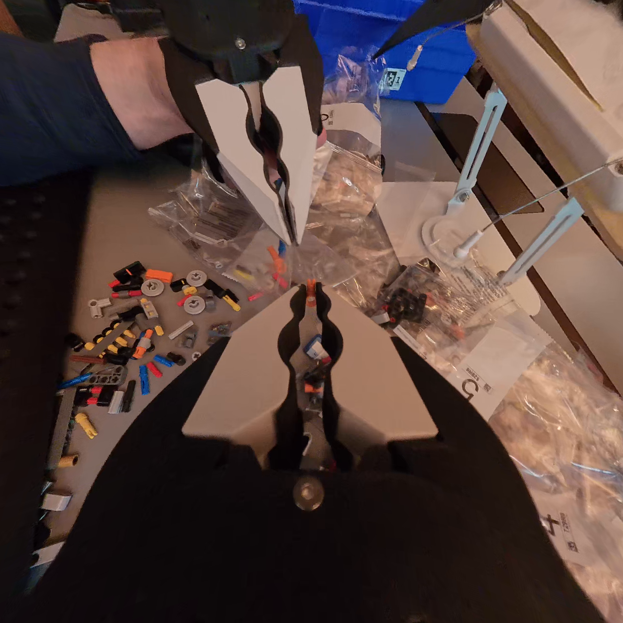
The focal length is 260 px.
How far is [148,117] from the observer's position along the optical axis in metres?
0.233

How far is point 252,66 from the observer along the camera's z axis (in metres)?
0.158

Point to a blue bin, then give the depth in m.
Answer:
[371,33], 0.384 m

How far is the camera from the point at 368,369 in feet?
0.266

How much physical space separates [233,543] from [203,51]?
214mm

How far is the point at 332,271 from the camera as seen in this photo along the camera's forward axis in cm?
28.3

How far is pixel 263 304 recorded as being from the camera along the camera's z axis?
0.262 metres

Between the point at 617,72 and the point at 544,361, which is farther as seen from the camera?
the point at 544,361

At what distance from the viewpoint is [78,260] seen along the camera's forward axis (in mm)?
249

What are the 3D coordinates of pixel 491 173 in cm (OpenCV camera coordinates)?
(29.6, -22.6, 43.0)

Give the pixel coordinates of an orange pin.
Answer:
[310, 292]

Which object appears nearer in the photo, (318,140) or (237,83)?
(237,83)

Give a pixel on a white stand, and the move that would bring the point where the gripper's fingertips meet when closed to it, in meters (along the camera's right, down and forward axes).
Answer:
(472, 161), offset (0.193, -0.165, 0.162)

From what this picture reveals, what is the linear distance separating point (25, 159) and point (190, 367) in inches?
11.87

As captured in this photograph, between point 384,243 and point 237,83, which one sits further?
point 384,243

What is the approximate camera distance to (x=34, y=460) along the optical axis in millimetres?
171

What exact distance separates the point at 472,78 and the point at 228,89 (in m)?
1.959

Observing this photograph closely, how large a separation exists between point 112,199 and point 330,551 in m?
0.366

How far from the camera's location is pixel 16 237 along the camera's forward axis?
0.226 metres

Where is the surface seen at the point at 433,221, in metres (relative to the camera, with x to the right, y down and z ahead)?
(0.160, -0.119, 0.345)
